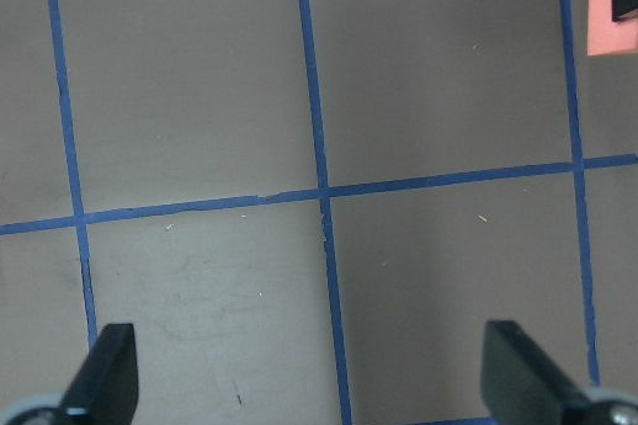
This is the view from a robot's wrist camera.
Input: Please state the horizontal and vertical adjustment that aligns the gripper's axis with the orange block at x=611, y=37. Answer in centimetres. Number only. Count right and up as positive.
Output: [22.9, 9.5]
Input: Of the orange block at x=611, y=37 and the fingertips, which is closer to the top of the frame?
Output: the orange block at x=611, y=37
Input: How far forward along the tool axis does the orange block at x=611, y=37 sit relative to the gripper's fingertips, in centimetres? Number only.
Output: 28.4
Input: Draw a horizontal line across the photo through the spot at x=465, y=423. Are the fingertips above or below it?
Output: above
